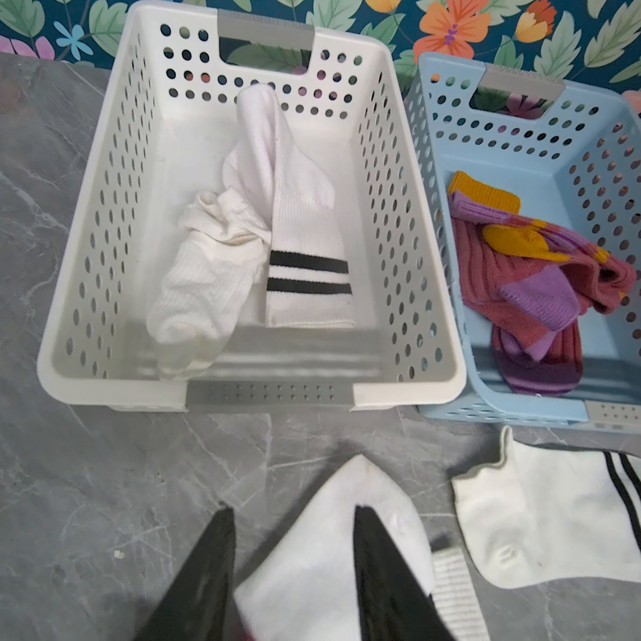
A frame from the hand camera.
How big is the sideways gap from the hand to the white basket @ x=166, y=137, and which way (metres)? 0.123 metres to the left
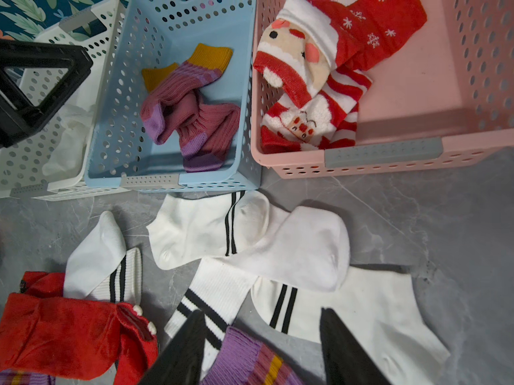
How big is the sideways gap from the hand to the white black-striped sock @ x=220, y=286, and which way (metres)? 0.044 metres to the left
